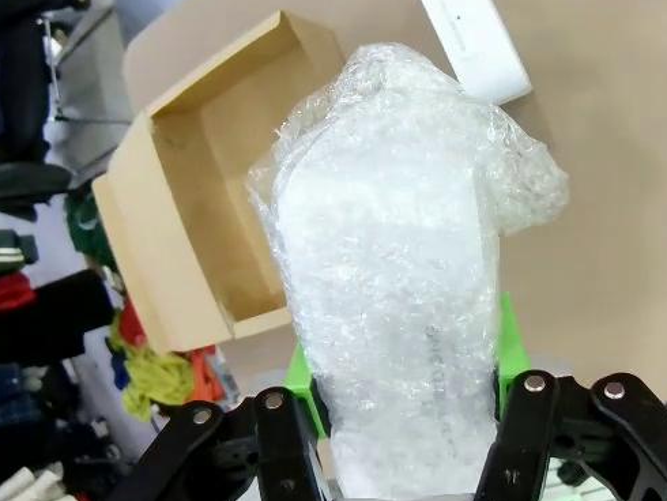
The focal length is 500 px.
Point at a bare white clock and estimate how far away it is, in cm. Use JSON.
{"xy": [468, 19], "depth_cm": 35.8}
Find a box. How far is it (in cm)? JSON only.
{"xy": [198, 203], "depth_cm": 47.3}
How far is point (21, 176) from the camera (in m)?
1.43
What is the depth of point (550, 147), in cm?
42.2
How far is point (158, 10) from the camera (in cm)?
162.8
